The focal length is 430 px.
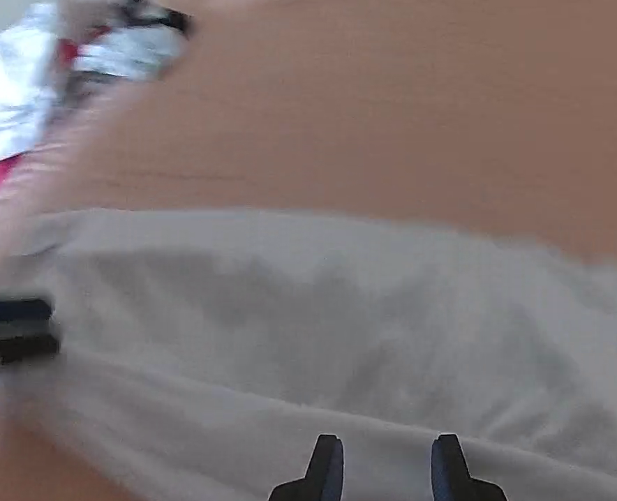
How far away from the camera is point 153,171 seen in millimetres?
306

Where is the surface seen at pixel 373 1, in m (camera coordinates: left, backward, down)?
(-0.050, -0.372, -0.250)

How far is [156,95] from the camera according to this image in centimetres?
39.2

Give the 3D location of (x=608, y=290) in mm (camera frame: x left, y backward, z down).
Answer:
(-122, -144, 12)

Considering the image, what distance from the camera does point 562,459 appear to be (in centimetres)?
11.0

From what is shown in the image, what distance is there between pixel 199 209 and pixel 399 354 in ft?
0.508

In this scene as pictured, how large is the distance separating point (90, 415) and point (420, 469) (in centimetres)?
16.8

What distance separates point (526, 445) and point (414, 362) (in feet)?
0.172

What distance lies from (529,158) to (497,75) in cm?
8.5

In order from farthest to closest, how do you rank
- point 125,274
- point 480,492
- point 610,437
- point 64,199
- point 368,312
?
point 64,199, point 125,274, point 368,312, point 610,437, point 480,492

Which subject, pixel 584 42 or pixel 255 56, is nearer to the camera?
pixel 584 42

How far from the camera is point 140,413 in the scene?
180mm

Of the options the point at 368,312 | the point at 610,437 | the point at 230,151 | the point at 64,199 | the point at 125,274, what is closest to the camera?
the point at 610,437

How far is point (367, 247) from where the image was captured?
7.62 inches

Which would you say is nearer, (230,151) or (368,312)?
(368,312)

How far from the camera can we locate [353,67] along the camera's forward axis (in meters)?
0.298

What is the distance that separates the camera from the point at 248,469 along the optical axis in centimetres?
15.0

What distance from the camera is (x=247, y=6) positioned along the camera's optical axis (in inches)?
18.65

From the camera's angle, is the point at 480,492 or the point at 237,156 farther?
the point at 237,156

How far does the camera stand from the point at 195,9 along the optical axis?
555 millimetres

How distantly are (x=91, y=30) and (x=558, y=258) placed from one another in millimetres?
551

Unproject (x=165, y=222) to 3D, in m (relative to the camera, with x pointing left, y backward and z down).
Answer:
(0.088, -0.255, -0.020)

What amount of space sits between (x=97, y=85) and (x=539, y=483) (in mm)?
583
